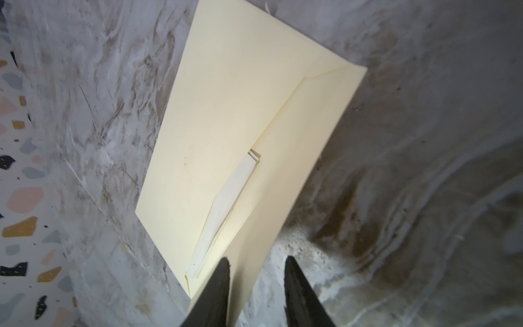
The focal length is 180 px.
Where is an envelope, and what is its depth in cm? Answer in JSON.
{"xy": [226, 108], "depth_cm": 12.3}
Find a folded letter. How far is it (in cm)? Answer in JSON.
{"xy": [230, 195], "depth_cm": 13.0}
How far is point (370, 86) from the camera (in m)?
0.08
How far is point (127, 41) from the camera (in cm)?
18.0
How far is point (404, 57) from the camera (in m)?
0.07
